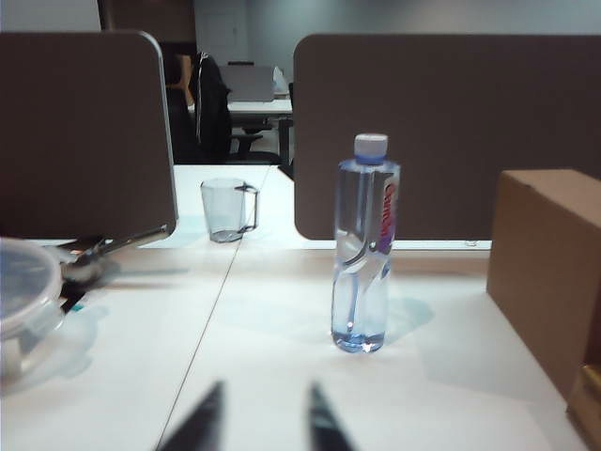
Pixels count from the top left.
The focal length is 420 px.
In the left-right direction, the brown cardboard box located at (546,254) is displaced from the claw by two hundred forty-nine millimetres to the right.
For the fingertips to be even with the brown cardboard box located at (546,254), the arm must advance three hundred seven millimetres.
